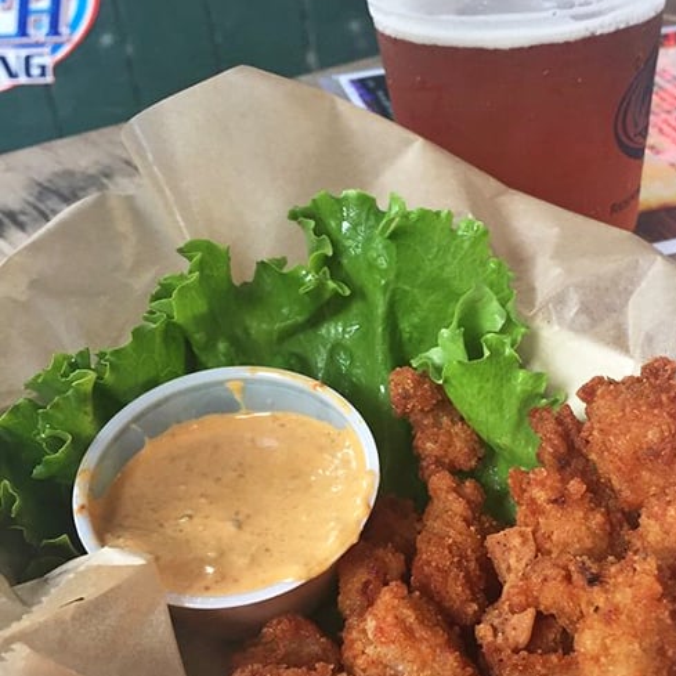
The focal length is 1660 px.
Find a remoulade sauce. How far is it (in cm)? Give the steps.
Location: (239, 501)
Edges: (93, 520), (372, 481)
Span in pixels = sqrt((372 - 93)^2 + (520 - 481)^2) = 282 px
Actual span: about 6.3 cm
Distance = focal length * actual span / span in pixels = 1660 * 6.3 / 282 = 37.1 cm
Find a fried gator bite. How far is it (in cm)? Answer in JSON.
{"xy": [661, 463], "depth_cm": 34.9}
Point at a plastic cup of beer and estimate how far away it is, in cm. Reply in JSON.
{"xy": [527, 22], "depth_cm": 40.5}
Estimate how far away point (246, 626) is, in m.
0.358
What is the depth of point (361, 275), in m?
0.399
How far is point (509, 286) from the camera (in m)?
0.386
